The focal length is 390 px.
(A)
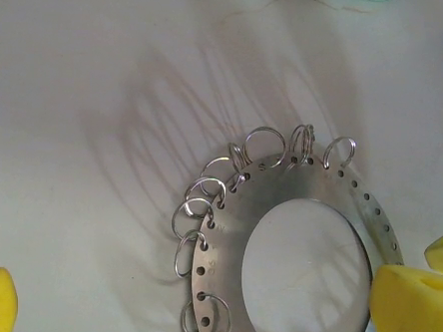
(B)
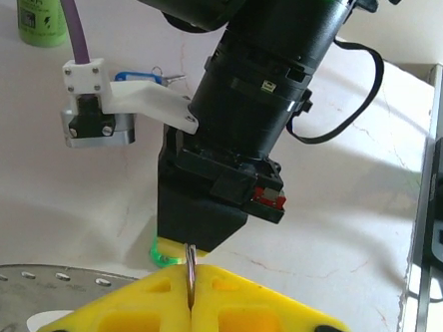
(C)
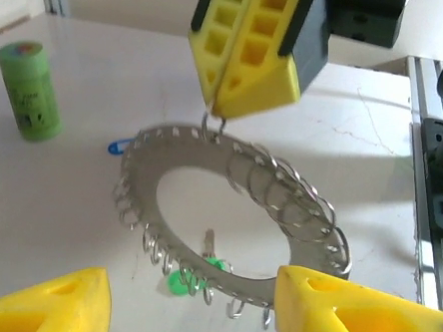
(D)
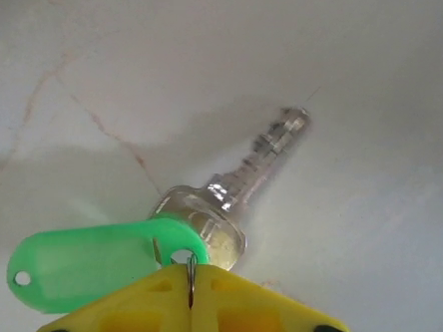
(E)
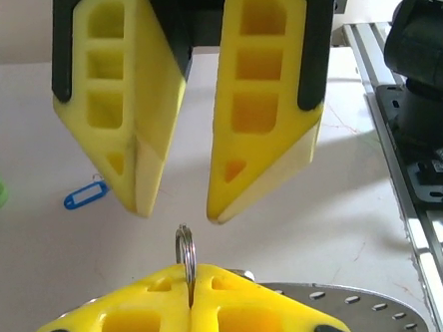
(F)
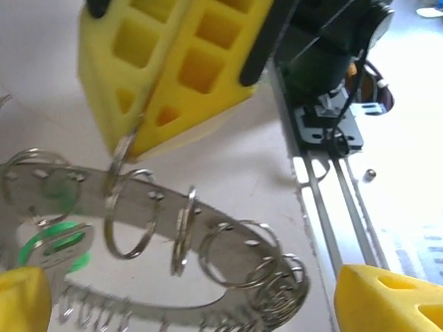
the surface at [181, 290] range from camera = 11.4 inches.
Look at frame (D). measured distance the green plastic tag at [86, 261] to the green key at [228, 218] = 1.5 inches.
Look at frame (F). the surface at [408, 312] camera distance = 2.9 inches.
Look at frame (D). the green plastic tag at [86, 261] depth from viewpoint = 3.8 inches.
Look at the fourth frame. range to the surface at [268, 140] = 4.1 inches.
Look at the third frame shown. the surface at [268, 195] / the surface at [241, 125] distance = 12.9 inches.
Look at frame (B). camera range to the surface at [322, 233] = 14.0 inches.
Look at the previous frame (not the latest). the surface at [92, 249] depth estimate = 14.1 inches.
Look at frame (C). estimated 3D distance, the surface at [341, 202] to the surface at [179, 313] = 7.7 inches.
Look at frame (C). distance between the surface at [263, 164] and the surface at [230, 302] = 7.0 inches.
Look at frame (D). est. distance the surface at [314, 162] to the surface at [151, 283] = 2.1 inches.
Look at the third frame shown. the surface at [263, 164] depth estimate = 6.6 inches.
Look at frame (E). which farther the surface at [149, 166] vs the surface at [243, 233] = The surface at [243, 233].
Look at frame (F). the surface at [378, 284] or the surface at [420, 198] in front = The surface at [378, 284].
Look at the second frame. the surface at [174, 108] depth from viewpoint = 8.4 inches.
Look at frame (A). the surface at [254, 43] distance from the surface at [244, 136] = 2.4 inches.
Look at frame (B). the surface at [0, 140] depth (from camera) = 11.9 inches.
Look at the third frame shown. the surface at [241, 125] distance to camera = 19.6 inches.
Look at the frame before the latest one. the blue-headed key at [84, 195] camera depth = 16.1 inches.
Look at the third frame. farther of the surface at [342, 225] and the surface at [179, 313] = The surface at [342, 225].
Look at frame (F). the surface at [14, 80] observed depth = 15.0 inches.
